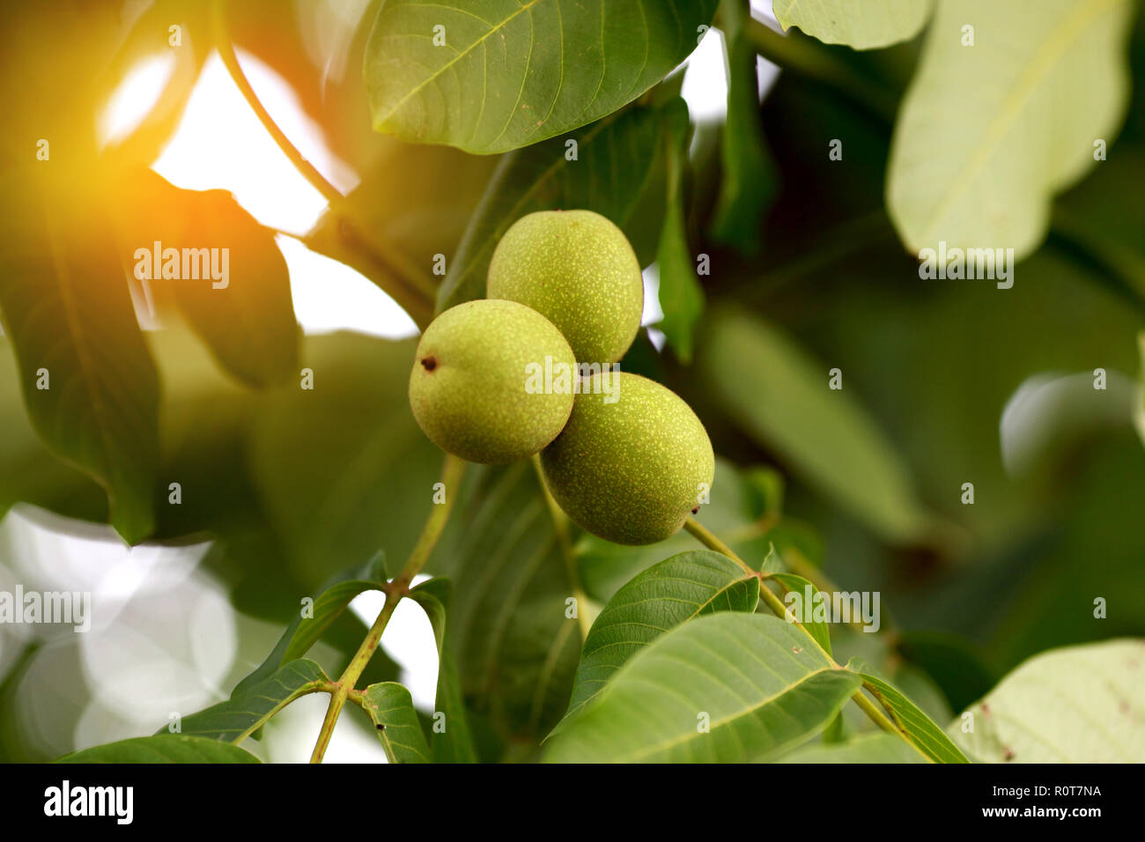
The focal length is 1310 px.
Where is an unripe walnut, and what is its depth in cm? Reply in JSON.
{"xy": [630, 461], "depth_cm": 32.6}
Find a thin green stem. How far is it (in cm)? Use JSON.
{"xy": [390, 605], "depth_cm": 35.3}
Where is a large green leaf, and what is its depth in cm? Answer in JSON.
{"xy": [714, 685], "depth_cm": 28.4}
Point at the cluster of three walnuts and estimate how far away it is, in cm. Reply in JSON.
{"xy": [564, 417], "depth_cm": 32.5}
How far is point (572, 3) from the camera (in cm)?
34.0
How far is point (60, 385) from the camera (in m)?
0.394
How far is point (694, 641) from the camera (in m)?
0.287
